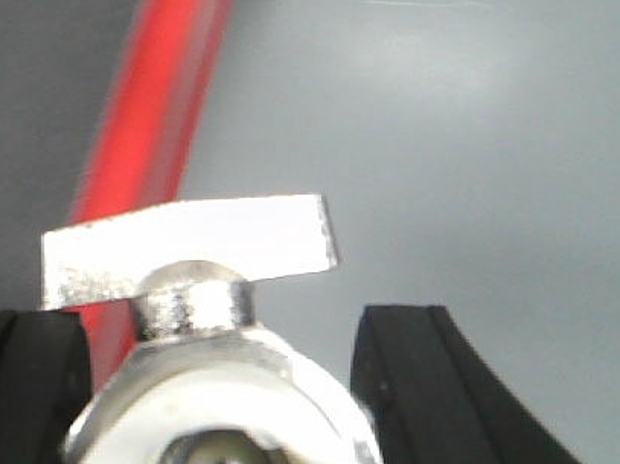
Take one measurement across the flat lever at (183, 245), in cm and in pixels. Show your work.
True size ≈ 5.2 cm
Endpoints: (42, 265), (329, 226)
Size in the image = sqrt((329 - 42)^2 + (265 - 226)^2) = 290 px
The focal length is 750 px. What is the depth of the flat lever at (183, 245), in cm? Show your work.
Distance from the camera = focal length * true size / size in the image = 750 * 5.2 / 290 = 13.4 cm
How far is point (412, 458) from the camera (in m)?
0.083
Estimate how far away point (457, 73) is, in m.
1.397
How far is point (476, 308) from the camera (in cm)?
126.3
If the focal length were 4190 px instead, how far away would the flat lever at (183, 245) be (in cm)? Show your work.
Distance from the camera = focal length * true size / size in the image = 4190 * 5.2 / 290 = 75.1 cm
